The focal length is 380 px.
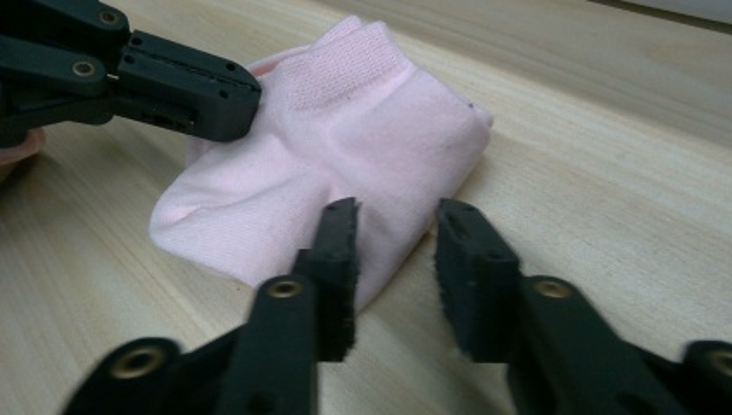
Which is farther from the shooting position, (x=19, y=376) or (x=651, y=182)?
(x=19, y=376)

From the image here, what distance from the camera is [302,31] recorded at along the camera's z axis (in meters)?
0.170

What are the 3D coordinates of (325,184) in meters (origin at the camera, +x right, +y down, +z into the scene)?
(-0.010, -0.006, 0.098)

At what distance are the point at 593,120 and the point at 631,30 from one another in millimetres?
41

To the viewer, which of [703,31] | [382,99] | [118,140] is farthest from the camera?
[118,140]

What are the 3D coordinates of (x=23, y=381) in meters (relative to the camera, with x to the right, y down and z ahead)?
(-0.117, 0.059, 0.127)

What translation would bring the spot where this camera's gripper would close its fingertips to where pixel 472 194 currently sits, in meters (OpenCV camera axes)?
(0.025, -0.011, 0.007)

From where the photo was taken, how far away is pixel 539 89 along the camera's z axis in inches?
5.10

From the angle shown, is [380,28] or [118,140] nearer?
[380,28]

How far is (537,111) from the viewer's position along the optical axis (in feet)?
0.414

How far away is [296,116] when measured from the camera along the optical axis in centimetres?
10.7

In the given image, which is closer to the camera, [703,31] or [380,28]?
[380,28]

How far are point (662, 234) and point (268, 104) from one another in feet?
0.385

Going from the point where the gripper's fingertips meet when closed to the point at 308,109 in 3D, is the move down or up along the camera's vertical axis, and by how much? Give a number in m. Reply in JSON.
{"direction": "up", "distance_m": 0.034}

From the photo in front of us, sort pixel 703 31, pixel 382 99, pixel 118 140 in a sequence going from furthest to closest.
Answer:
pixel 118 140
pixel 703 31
pixel 382 99

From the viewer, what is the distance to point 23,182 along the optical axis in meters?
0.171

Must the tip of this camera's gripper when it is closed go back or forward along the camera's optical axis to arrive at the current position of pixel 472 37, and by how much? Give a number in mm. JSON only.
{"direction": "forward", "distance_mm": 34}

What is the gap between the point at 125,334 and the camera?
4.97 inches

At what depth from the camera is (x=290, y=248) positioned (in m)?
0.089

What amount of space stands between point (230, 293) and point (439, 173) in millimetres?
79

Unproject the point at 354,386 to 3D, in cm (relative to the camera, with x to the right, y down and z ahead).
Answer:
(-0.3, 5.0, 10.4)

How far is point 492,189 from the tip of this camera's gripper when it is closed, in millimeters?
34

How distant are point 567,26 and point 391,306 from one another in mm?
120

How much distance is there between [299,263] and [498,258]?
3.8 centimetres

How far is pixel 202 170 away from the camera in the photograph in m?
0.108

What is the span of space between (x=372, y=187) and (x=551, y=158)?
0.205ft

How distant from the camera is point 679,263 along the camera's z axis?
9.8 cm
